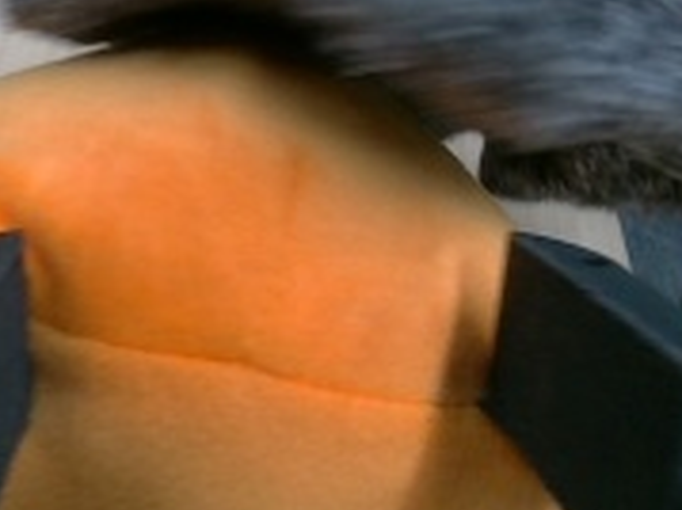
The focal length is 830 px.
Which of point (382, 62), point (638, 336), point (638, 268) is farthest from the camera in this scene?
point (638, 268)

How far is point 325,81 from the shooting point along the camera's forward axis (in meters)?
0.10

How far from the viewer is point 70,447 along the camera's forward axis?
8.8cm

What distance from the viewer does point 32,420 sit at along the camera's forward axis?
0.09 meters

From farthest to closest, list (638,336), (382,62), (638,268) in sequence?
(638,268)
(382,62)
(638,336)

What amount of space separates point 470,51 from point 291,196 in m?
0.03

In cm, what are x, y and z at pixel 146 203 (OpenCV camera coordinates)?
(-2.2, -0.6, 8.9)

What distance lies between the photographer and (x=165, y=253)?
0.09m

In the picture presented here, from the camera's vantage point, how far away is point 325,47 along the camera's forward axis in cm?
10.5

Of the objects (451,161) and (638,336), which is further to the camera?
(451,161)

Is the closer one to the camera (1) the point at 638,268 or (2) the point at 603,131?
(2) the point at 603,131

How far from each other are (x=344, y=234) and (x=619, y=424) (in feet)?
0.11

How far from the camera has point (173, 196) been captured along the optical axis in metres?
0.09

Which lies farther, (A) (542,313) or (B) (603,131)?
(B) (603,131)

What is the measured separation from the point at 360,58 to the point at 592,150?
32 mm

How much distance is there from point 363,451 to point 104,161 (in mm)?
43

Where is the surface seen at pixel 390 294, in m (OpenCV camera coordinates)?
(0.005, 0.004, 0.095)

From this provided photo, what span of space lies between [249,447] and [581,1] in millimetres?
68

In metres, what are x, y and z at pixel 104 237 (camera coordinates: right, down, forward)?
(-0.026, -0.002, 0.089)

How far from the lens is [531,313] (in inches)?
3.78

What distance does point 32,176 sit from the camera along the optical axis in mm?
89

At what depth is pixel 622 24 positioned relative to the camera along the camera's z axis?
113mm
